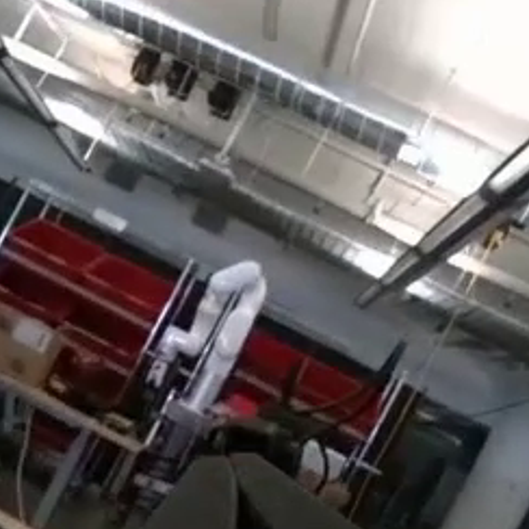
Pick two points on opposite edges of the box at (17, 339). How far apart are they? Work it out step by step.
Physical size: about 26.8 cm
Edge pixels: (2, 371), (29, 316)
Apparent size = sqrt((29 - 2)^2 + (371 - 316)^2) = 61 px
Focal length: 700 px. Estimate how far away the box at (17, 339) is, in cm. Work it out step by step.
Depth = focal length * physical size / apparent size = 700 * 26.8 / 61 = 307.5 cm
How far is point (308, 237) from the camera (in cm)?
527.9
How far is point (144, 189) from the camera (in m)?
5.323
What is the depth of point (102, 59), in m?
4.896
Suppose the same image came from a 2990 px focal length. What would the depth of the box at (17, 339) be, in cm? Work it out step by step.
Depth = focal length * physical size / apparent size = 2990 * 26.8 / 61 = 1313.6 cm
